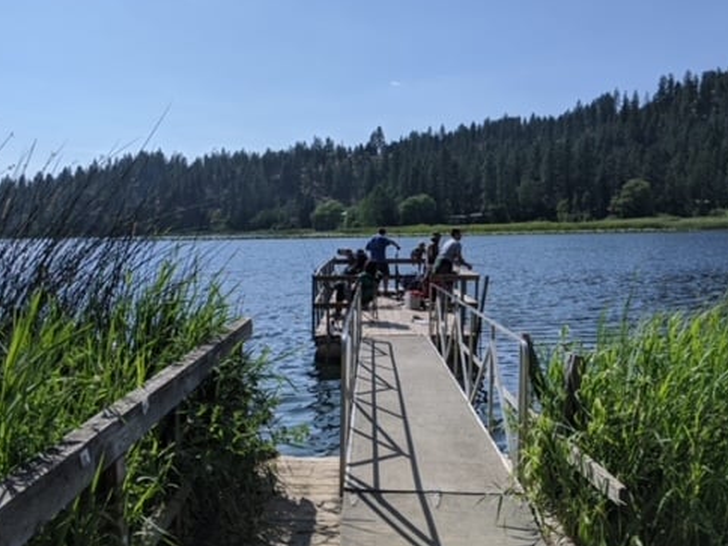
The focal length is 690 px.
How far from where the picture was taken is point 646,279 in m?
35.6

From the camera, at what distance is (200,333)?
415 cm

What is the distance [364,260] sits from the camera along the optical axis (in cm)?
1562

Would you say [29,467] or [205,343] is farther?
[205,343]

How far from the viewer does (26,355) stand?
7.38 ft

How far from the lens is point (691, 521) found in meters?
3.61

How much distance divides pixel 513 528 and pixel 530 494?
275 millimetres

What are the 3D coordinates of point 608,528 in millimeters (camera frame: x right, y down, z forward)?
(1303, 1361, 3719)

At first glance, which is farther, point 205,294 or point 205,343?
point 205,294

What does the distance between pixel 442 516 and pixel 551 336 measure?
15.2 metres

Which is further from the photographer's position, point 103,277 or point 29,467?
point 103,277

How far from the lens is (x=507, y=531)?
4.33 metres

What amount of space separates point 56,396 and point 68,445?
329 mm

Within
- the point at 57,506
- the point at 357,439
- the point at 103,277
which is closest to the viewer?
the point at 57,506

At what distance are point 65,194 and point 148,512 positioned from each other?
2465mm

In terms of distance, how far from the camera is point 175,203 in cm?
651

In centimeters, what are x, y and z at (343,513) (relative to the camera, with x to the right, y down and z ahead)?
(-13, 159, 460)

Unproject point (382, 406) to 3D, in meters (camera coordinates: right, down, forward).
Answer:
(0.20, 1.42, 7.35)

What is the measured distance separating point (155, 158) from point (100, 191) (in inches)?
45.7

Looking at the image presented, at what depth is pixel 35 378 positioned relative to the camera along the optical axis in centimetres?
228

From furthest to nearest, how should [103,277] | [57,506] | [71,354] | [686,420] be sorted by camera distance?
[103,277], [686,420], [71,354], [57,506]

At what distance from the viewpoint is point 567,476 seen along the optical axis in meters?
4.07

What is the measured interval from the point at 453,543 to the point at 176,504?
1.76 metres
